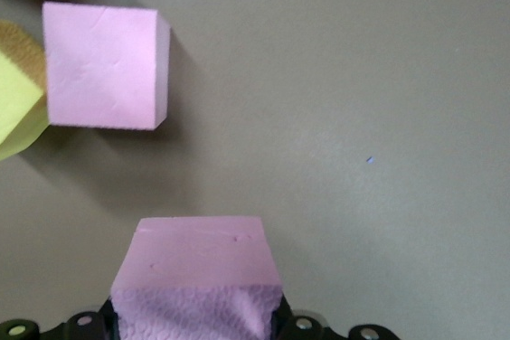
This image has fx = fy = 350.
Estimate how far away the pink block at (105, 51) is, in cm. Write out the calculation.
True span ≈ 6.2 cm
Edges: (102, 126), (107, 7)
Span in pixels = √((107 − 102)² + (126 − 7)²) = 119 px
Depth = focal length × true span / span in pixels = 350 × 6.2 / 119 = 18.2 cm
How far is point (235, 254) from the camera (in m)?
0.140
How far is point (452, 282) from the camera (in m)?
0.302
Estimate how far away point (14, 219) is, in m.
0.271
